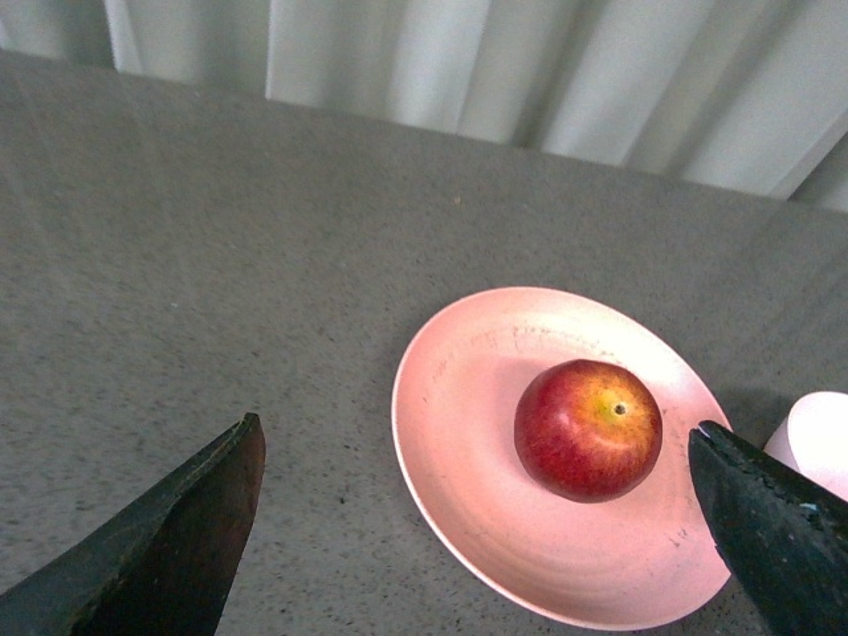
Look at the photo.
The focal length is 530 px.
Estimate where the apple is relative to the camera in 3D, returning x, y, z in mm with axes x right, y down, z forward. (86, 48, 277)
